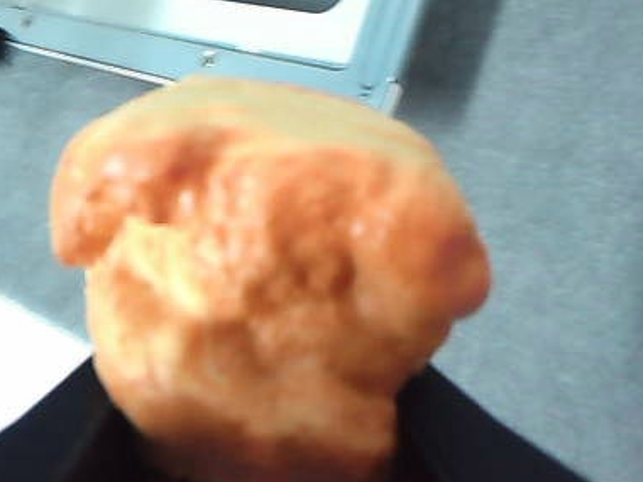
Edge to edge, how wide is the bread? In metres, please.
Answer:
0.046
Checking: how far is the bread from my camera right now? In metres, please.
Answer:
0.076
